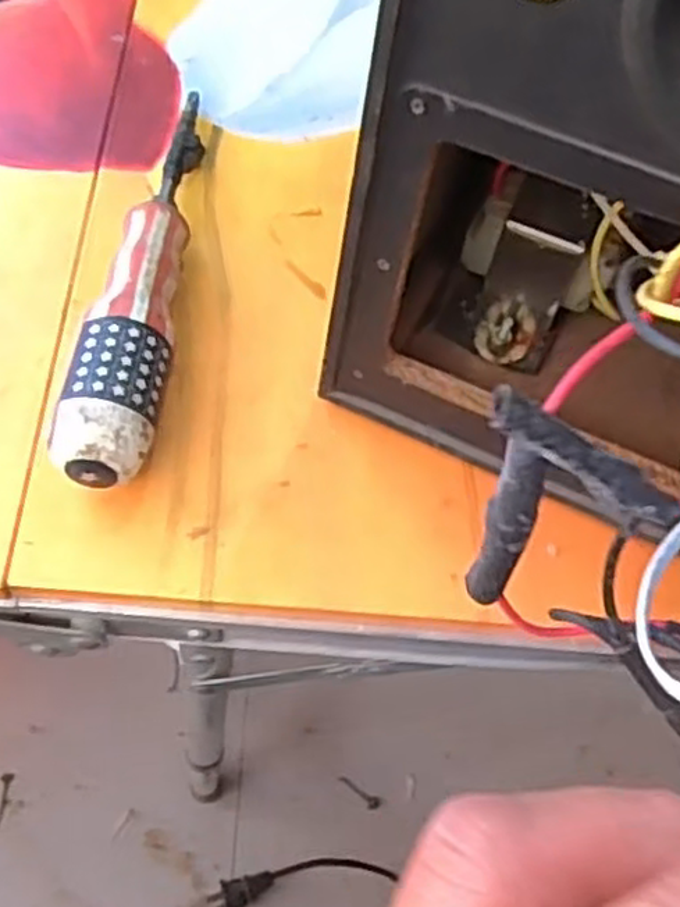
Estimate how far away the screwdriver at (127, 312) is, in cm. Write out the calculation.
Opposite edges: (191, 91), (91, 488)
Real span across the view ≈ 14.5 cm
Apparent span = √((191 - 91)² + (488 - 91)²) = 409 px
Focal length ≈ 930 px
Distance from the camera = focal length · real span / apparent span = 930 · 14.5 / 409 = 33.0 cm
